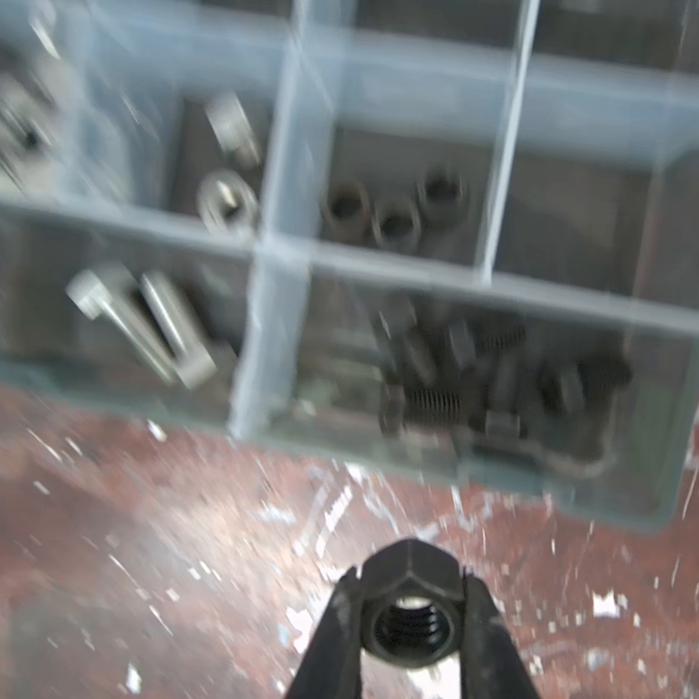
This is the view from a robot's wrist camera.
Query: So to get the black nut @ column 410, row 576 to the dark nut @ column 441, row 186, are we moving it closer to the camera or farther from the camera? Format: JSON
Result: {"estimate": "farther"}
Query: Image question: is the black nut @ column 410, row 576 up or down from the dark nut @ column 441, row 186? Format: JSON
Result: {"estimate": "down"}
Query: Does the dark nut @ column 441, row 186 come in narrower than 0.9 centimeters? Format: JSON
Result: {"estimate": false}
